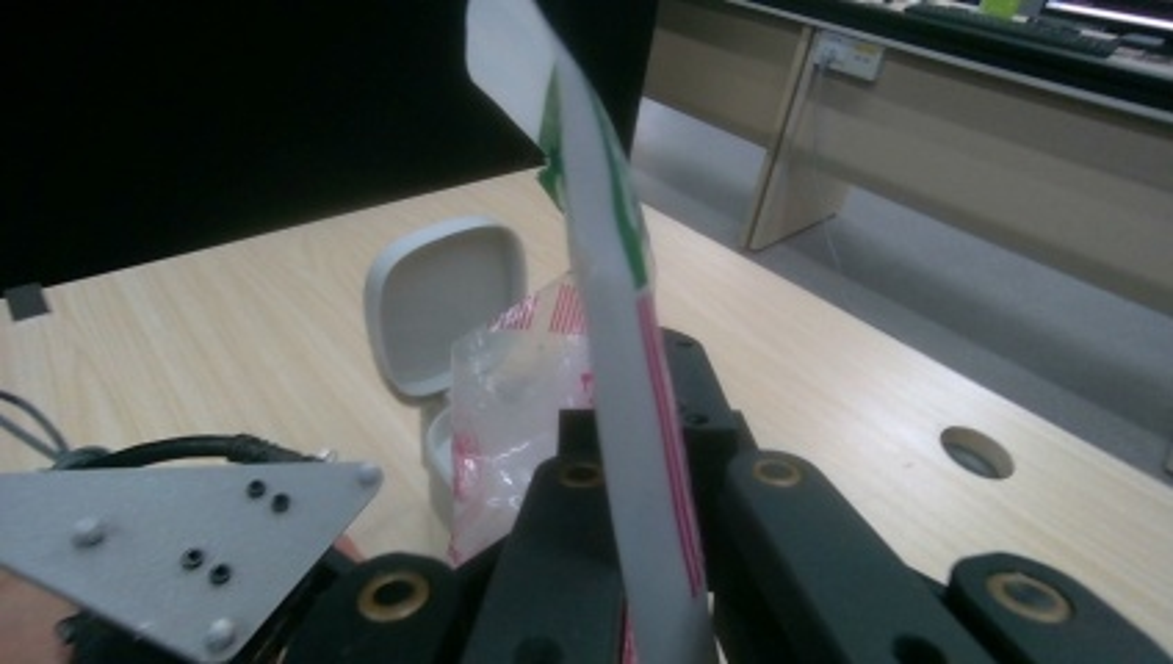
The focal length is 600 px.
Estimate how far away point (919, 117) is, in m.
1.491
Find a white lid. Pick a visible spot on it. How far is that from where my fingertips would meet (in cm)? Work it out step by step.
Where the fingertips would meet: pixel (632, 367), depth: about 11.2 cm
White lid: pixel (446, 278), depth: about 24.7 cm
Forward = object depth - fingertip depth = 24.7 - 11.2 = 13.5 cm
Right of the fingertips: about -6.5 cm
Down from the fingertips: about -2.9 cm
Total distance = sqrt(forward^2 + right^2 + down^2) = sqrt(13.5^2 + (-6.5)^2 + (-2.9)^2) = 15.3 cm
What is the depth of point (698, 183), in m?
2.305
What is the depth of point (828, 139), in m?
1.673
